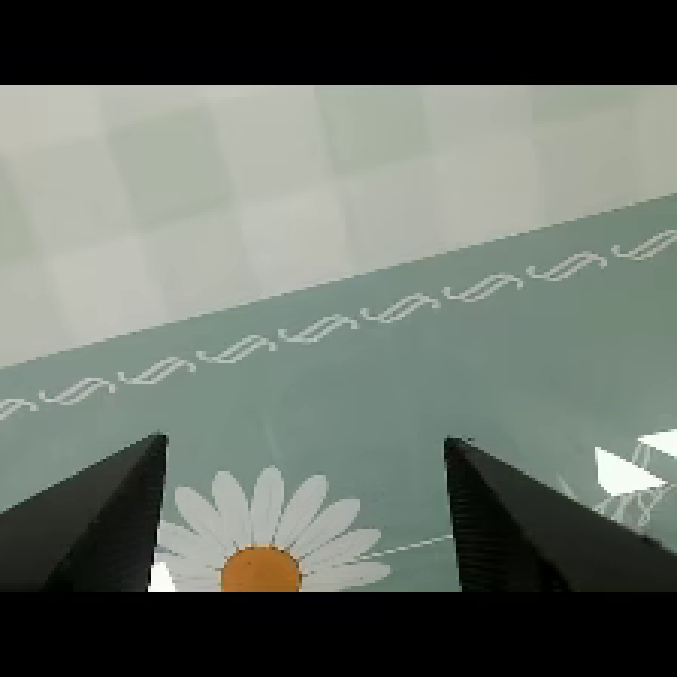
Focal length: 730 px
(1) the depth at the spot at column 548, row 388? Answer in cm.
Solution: about 30.8 cm
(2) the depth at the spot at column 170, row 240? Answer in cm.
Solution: about 27.9 cm
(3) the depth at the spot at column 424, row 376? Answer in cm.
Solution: about 30.3 cm
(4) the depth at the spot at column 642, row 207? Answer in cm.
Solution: about 28.4 cm
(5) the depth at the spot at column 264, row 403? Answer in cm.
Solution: about 30.4 cm
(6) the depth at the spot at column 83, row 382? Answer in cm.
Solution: about 29.8 cm
